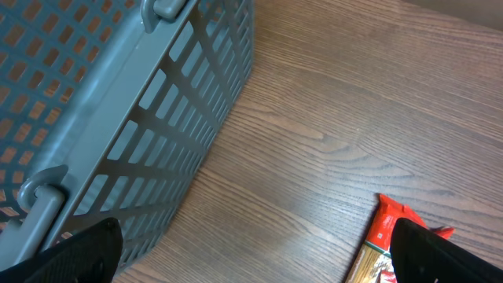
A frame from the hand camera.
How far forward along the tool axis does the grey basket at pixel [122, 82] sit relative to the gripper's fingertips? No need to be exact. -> Around 7 cm.
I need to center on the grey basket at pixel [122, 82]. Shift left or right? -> Left.
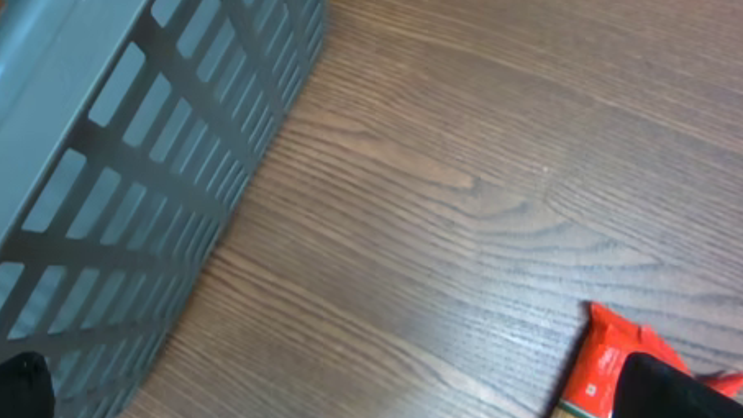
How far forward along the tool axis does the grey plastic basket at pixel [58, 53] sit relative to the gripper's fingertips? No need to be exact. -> Around 6 cm.
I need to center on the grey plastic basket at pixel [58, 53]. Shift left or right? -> Left.
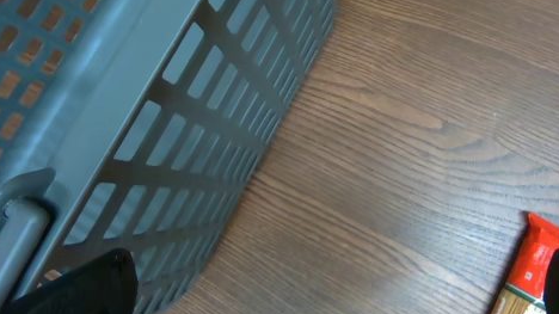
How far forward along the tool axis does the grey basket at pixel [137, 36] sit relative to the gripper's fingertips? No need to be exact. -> Around 7 cm.
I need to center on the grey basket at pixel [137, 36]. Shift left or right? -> Left.
